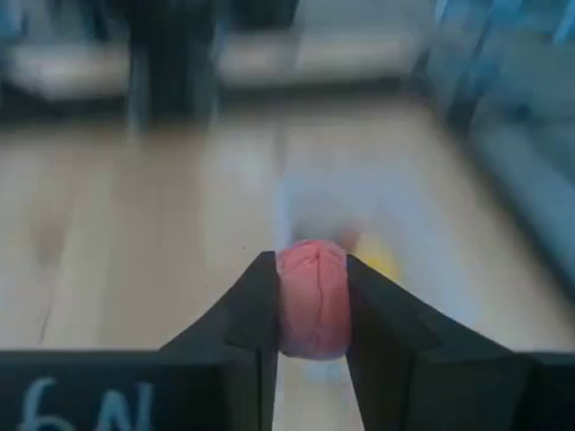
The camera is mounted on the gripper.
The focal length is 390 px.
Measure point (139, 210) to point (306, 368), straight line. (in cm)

Roughly 23.7 centimetres in a straight line.

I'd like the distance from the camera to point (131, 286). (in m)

The camera is 0.352 metres from point (131, 286).

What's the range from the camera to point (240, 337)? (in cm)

Approximately 6.3 centimetres.

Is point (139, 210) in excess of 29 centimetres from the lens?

yes

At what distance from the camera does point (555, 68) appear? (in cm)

Maybe 230.5 centimetres.

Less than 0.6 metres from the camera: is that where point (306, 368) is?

yes

